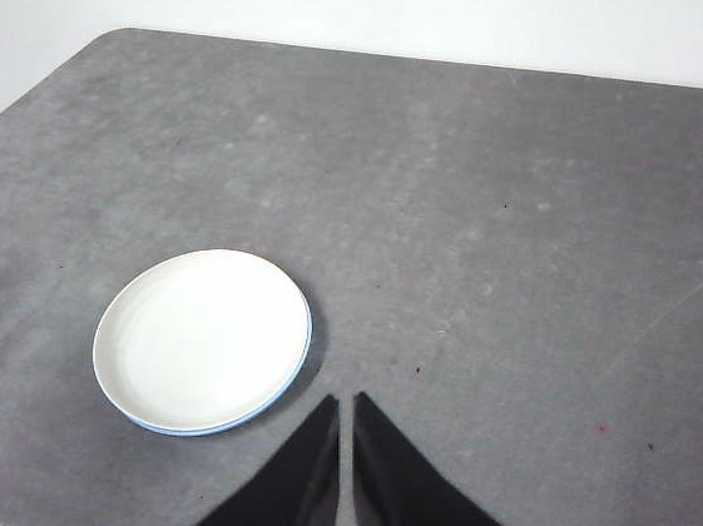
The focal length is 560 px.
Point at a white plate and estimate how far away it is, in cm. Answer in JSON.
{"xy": [203, 338], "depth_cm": 55.7}
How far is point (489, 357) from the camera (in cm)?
52.0
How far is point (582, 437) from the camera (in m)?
0.464
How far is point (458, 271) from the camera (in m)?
0.591
